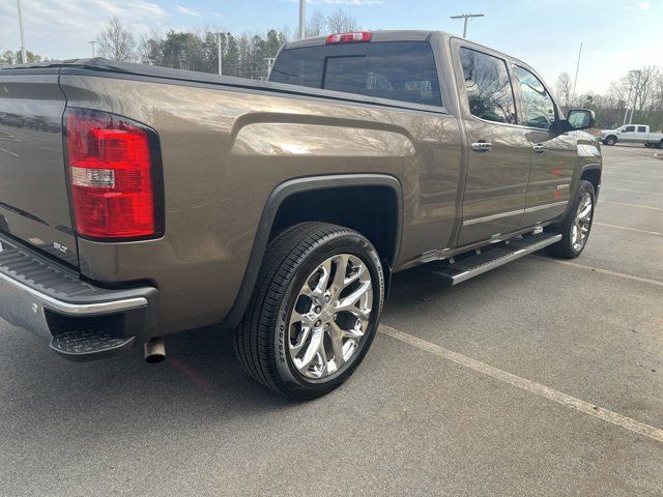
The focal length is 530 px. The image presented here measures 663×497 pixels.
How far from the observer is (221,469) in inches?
86.7

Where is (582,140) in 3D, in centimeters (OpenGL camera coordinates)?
(259, 111, -544)

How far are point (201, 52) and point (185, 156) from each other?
58.1m

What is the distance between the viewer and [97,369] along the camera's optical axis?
116 inches

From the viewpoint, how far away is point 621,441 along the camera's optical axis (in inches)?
99.8

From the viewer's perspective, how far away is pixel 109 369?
9.69ft

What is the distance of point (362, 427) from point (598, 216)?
825cm

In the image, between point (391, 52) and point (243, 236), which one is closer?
point (243, 236)

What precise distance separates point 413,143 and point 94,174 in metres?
1.78

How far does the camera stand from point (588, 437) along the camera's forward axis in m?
2.55

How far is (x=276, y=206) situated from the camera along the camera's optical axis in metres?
2.31

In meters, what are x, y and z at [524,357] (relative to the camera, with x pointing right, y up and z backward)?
(1.23, -0.70, -3.38)

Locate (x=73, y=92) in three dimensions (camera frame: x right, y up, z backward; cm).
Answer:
(-92, 56, -189)

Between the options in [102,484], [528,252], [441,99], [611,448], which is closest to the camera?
[102,484]

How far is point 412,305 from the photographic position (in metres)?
4.20

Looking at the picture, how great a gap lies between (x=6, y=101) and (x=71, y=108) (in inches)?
25.3

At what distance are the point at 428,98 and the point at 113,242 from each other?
238 centimetres

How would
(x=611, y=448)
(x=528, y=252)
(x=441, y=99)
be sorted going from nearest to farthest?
(x=611, y=448) < (x=441, y=99) < (x=528, y=252)

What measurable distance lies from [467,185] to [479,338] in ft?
3.45

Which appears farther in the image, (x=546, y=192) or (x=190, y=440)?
(x=546, y=192)

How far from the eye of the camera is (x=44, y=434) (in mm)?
2359

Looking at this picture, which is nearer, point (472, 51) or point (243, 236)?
point (243, 236)

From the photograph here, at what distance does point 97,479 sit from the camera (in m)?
2.11
